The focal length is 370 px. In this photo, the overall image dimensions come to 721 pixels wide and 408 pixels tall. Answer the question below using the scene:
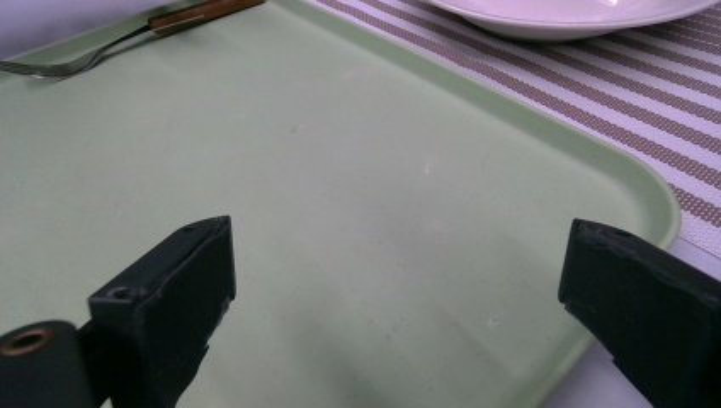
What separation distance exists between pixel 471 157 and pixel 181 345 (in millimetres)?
151

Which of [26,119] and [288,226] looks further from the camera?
[26,119]

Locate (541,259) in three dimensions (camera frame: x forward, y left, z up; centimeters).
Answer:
(14.1, -7.0, -2.1)

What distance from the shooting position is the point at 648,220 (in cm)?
14.7

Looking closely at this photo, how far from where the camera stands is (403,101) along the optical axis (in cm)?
21.4

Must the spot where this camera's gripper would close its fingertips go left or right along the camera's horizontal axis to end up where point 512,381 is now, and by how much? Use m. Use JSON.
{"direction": "right", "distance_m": 0.039}

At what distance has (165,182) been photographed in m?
0.190

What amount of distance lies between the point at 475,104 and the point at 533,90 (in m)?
0.040

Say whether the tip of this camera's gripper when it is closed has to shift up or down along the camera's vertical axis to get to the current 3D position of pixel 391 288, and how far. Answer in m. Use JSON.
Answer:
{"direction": "down", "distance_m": 0.025}

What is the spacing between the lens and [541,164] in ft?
0.567

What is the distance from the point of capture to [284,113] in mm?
219

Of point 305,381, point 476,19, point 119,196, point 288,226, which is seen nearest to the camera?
point 305,381

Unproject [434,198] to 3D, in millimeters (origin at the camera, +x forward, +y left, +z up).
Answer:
(166, -33, 3)

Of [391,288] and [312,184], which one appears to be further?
[312,184]

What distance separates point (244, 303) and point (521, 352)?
0.329ft

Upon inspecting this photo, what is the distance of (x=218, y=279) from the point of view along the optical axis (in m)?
0.079

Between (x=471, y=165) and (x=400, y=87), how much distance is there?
2.95 inches

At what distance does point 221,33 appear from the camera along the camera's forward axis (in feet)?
0.970

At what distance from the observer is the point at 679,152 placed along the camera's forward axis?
175 mm

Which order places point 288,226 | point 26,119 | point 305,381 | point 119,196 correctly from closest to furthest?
point 305,381, point 288,226, point 119,196, point 26,119

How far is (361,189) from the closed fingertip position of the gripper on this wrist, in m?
0.063

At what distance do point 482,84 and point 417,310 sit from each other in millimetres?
131

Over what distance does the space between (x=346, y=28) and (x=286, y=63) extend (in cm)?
5.1

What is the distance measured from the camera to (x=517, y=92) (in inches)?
8.41

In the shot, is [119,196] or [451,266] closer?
[451,266]

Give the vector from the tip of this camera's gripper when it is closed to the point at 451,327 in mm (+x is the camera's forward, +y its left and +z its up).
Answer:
(16, -23, -36)

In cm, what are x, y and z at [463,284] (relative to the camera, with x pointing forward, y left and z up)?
(13.8, -3.9, -3.0)
